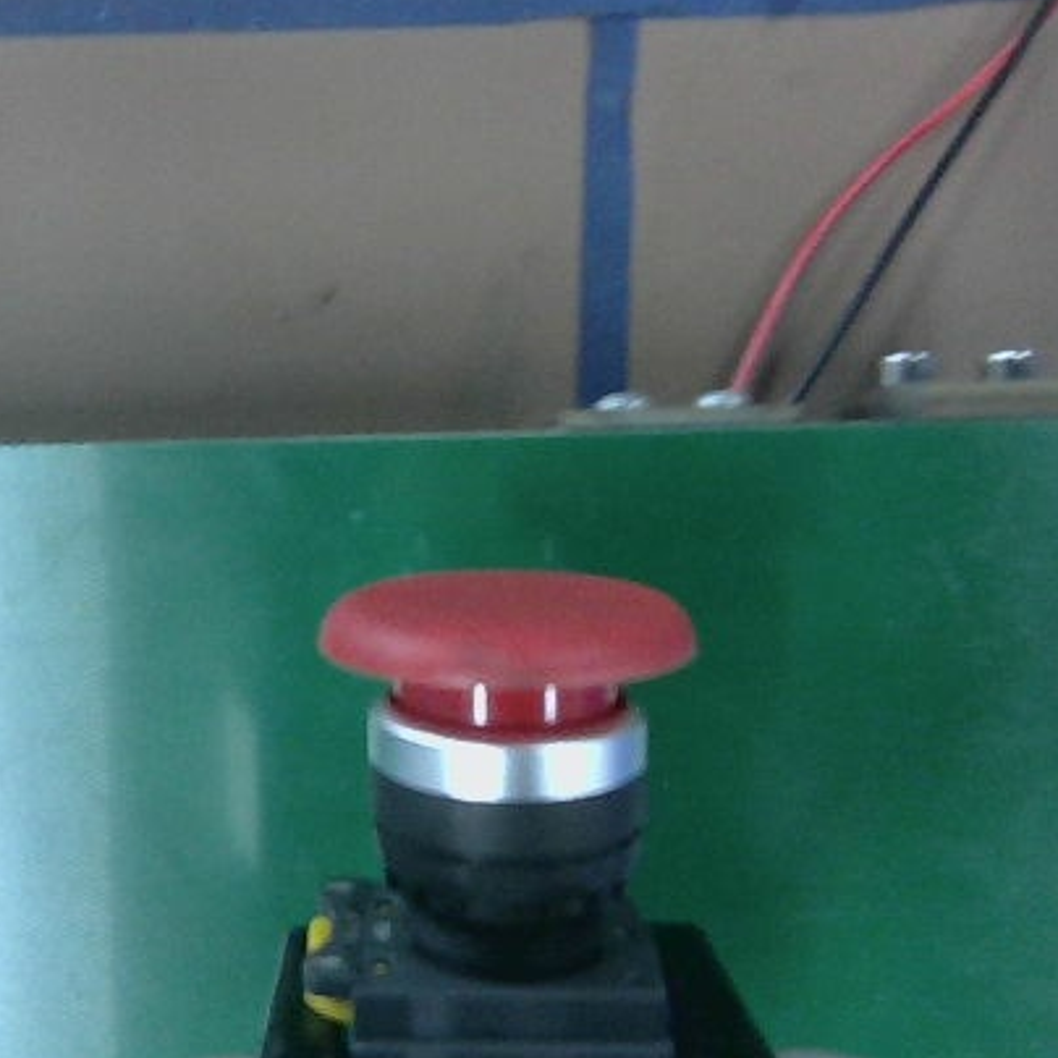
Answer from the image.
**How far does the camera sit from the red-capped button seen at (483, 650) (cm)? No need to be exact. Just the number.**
13

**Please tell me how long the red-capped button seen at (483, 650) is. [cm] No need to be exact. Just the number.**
4

